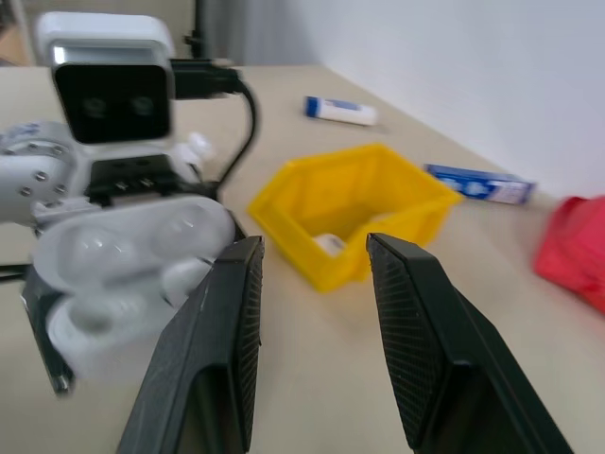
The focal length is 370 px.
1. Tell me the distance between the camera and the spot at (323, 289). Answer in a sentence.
The depth at the spot at (323, 289) is 32.9 cm.
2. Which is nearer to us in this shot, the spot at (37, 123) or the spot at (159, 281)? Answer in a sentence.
Measured from the camera, the closer of the spot at (37, 123) and the spot at (159, 281) is the spot at (159, 281).
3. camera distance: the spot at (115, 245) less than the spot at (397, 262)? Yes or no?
no
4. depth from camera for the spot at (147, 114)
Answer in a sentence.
Relative to the camera, the spot at (147, 114) sits at a depth of 16.9 cm.
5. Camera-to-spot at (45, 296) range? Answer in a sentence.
The distance between the lens and the spot at (45, 296) is 11.4 cm.
